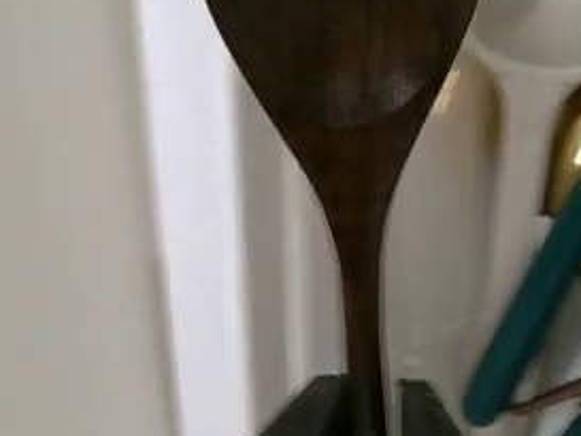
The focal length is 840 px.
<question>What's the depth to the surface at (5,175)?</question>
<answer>about 14.5 in</answer>
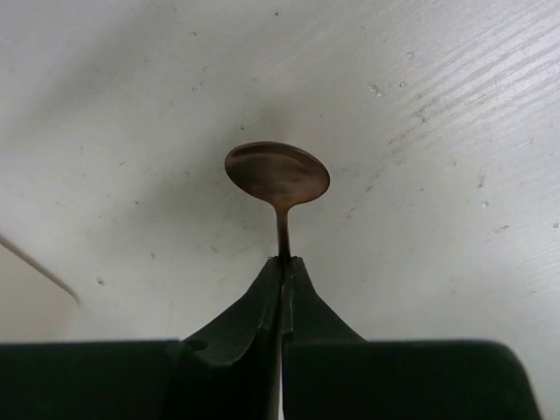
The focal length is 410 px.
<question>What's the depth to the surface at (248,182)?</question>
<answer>about 5.5 in</answer>
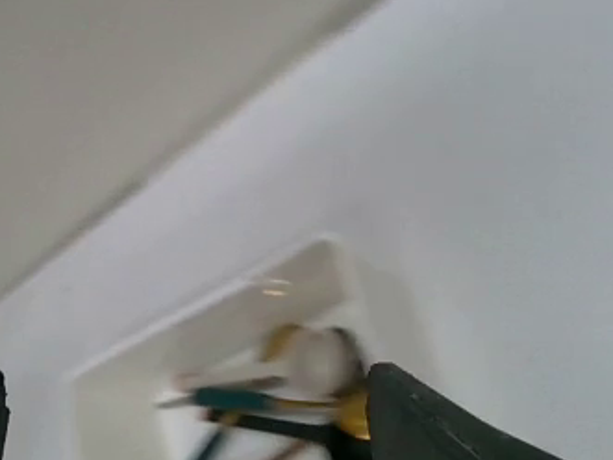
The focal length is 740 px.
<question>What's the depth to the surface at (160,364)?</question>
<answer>about 21.7 in</answer>
